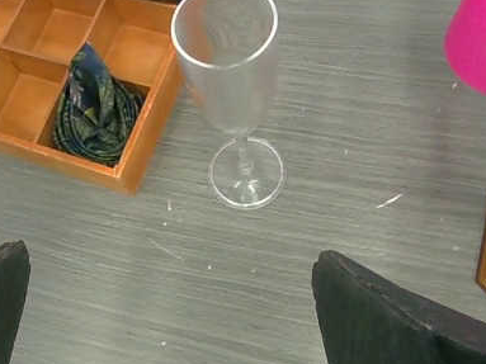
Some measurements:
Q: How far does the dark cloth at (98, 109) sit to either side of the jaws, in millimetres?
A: 67 millimetres left.
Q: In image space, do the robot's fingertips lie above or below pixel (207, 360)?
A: Above.
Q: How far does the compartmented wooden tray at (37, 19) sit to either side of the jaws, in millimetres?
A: 145 millimetres left.
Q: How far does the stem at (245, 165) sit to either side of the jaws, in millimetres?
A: 61 millimetres right.
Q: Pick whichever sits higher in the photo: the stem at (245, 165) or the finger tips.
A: The stem at (245, 165).
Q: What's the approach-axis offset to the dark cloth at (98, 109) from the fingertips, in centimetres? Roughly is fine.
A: 25 centimetres.
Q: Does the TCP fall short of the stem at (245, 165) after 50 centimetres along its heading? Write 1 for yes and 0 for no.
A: 0
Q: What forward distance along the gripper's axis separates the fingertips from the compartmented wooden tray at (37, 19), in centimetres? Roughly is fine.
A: 39 centimetres.
